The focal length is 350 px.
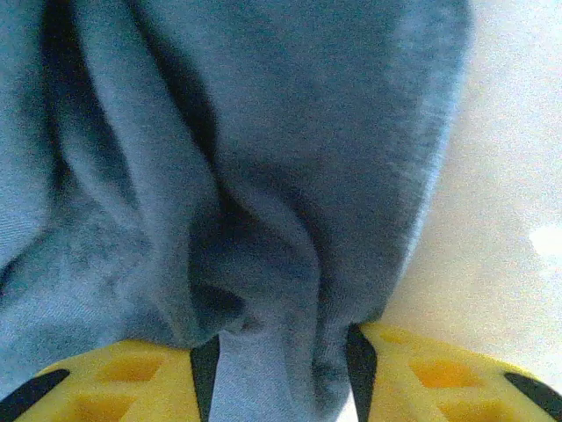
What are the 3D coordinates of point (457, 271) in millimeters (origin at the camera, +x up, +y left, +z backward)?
(-13, -40, -76)

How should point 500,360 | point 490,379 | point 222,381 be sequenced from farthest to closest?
1. point 222,381
2. point 500,360
3. point 490,379

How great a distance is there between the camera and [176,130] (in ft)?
0.253

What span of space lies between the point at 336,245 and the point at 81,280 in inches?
2.78

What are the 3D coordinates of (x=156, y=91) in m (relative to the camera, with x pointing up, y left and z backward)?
(0.026, 0.027, -0.075)

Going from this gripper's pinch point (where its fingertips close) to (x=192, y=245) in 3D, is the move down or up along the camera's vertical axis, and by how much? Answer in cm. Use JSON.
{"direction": "up", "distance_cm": 2.5}

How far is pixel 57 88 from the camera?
0.076 m

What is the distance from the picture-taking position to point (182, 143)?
0.078 m

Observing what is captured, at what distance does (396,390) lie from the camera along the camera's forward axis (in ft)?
0.193

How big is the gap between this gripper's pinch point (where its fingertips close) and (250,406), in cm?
4.0

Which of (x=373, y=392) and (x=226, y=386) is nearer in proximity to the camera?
(x=373, y=392)

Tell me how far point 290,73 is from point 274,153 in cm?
1.7

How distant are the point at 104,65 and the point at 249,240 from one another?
51 millimetres

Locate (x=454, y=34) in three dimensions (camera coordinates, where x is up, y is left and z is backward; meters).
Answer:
(0.032, -0.031, -0.061)

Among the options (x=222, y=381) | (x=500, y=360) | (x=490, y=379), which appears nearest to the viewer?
(x=490, y=379)

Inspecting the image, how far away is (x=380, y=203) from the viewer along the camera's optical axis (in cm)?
7.7

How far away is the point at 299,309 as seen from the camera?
0.093m

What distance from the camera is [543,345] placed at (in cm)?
7.9

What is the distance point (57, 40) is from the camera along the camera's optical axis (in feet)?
0.239

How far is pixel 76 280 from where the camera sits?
0.095m

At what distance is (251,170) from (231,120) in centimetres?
1.3

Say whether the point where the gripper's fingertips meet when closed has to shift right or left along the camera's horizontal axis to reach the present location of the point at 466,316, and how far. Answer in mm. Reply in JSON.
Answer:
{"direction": "right", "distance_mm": 43}

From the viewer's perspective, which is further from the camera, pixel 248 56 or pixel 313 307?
pixel 313 307

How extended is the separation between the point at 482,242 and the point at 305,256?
0.039m

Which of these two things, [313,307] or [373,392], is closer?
[373,392]

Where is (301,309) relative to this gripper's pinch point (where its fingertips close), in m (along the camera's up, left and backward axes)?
(0.007, -0.005, 0.001)
